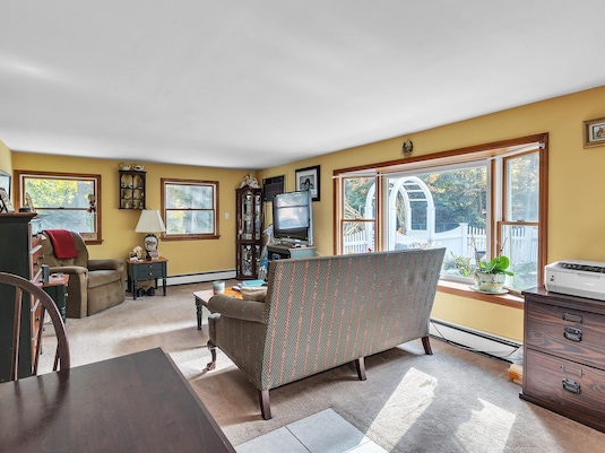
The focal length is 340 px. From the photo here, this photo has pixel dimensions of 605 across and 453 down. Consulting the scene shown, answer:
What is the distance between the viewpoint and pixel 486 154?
3.25 meters

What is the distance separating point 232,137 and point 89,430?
11.6 feet

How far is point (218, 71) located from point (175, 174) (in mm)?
4105

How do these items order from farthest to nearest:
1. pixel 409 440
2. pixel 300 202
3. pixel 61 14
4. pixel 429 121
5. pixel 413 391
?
pixel 300 202 > pixel 429 121 > pixel 413 391 > pixel 409 440 > pixel 61 14

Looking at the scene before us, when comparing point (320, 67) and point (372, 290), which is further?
point (372, 290)

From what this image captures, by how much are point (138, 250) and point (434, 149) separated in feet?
14.7

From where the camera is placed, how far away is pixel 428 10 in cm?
154

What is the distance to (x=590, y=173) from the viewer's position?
2.56 m

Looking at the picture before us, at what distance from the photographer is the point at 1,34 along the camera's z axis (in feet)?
5.21

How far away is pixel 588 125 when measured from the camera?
2.54 meters

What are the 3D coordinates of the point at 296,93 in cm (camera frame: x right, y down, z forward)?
(-5, -100, 253)

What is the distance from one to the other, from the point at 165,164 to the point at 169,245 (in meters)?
1.42

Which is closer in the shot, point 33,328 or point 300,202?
point 33,328

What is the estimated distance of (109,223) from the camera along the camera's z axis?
525 centimetres

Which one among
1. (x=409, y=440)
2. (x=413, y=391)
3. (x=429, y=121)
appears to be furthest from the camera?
(x=429, y=121)

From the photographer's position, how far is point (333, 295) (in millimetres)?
2299

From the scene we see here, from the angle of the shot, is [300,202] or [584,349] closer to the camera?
[584,349]

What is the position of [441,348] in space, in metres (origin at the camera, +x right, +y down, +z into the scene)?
(1.30, 1.15, 3.29)

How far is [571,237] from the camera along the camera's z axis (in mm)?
2665

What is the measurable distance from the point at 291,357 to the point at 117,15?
210 centimetres

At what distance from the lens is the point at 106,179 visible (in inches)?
205

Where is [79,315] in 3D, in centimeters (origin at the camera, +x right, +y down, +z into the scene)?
(-267, 107, 391)

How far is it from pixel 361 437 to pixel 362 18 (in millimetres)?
2185
